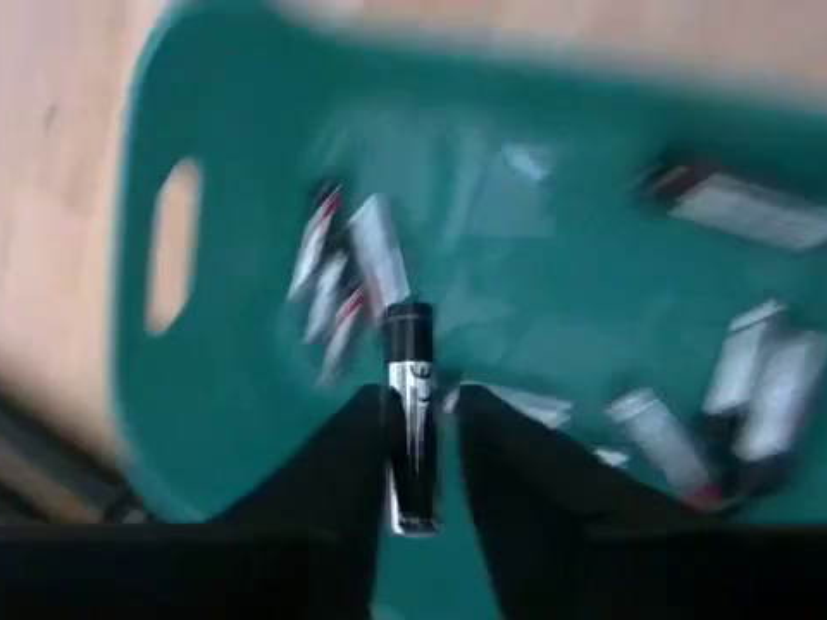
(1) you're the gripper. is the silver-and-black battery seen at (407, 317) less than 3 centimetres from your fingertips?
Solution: Yep
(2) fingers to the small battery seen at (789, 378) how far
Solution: 13.0 centimetres
